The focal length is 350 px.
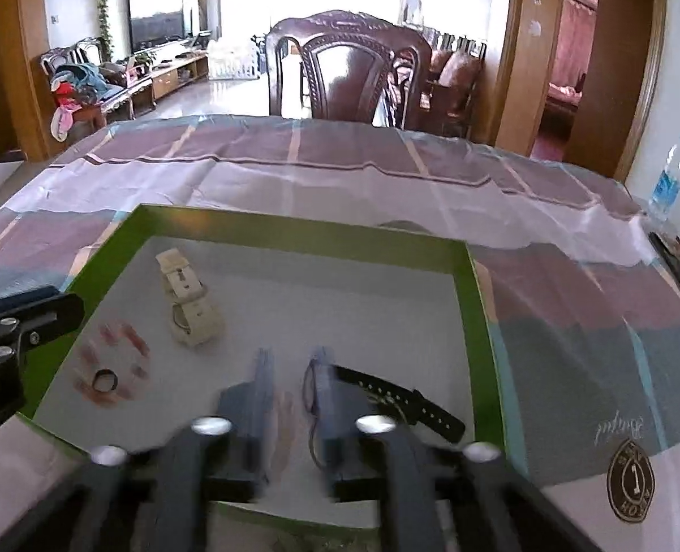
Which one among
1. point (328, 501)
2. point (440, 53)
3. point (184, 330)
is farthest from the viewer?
point (440, 53)

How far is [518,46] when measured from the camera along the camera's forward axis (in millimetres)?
1494

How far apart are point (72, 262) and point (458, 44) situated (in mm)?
3281

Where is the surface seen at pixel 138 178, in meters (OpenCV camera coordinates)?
(-0.286, -0.142, 0.428)

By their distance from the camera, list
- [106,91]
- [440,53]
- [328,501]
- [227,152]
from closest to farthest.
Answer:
[328,501]
[227,152]
[106,91]
[440,53]

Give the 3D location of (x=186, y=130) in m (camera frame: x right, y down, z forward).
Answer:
(-0.279, -0.275, 0.565)

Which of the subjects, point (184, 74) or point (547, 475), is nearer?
point (547, 475)

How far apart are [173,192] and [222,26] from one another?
5637mm

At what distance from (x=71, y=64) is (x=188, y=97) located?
5.216 feet

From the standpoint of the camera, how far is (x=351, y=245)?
0.269 meters

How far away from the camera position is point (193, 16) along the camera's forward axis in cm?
382.5

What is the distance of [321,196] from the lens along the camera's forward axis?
1.382ft

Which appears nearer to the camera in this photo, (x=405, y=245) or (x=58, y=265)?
(x=405, y=245)

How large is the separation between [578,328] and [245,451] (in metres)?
0.342

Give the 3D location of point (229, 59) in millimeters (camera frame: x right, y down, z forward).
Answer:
(-1394, -2938, 3875)

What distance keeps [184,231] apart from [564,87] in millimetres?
6119

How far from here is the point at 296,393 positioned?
230mm

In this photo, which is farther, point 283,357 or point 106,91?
point 106,91

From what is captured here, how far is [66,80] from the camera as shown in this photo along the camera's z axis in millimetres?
1797

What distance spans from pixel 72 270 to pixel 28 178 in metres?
2.842

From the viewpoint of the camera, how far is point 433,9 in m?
3.295

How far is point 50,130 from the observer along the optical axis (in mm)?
2054

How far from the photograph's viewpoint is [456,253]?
262mm
